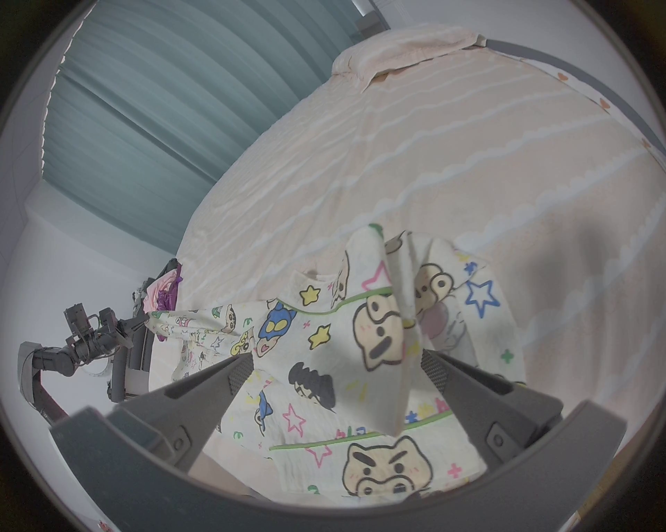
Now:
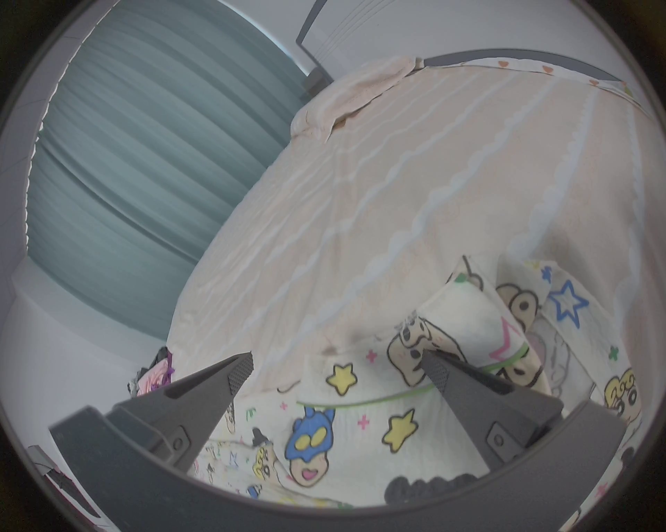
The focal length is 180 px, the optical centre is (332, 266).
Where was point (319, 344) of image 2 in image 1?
[305, 267]
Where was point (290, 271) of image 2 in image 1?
[297, 208]
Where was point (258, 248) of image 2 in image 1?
[276, 182]
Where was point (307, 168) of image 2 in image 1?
[336, 115]
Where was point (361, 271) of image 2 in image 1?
[348, 221]
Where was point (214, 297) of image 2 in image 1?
[229, 219]
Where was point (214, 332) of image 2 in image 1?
[225, 248]
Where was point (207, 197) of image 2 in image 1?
[234, 120]
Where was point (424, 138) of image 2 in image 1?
[445, 121]
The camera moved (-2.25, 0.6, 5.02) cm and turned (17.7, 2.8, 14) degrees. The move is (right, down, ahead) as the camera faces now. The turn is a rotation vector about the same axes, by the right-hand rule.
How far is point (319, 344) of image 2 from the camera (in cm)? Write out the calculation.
Same point in image 1: (305, 267)
Lens distortion: small
With the camera's turn undone = (305, 267) rotated by (-17.7, -2.8, -14) degrees = (302, 333)
Disparity in x = 302 - 319 = -17 px
Pixels from centre = 302 - 332 = -30 px
Depth = (focal length · move right - pixels from centre · move ahead) / disparity = (180 · (-2.25) - (-30) · 5.02) / (-17) = (-405 - (-150.6)) / (-17) = -254.4 / (-17) = 15.0 cm
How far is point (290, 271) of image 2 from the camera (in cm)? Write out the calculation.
Same point in image 1: (297, 208)
Lens distortion: small
With the camera's turn undone = (297, 208) rotated by (-17.7, -2.8, -14) degrees = (283, 275)
Disparity in x = 283 - 290 = -7 px, too small to triangulate
Estimated depth ≈ 23.2 cm
